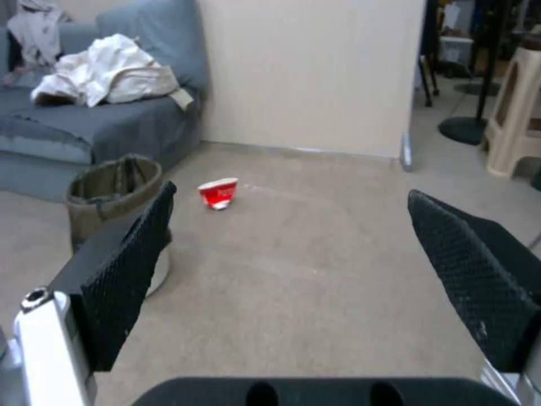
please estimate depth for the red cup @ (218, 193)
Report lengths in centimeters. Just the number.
112.3
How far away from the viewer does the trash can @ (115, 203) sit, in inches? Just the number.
25.4
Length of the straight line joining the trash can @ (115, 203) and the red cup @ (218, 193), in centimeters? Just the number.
50.2
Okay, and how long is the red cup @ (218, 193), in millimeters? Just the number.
135
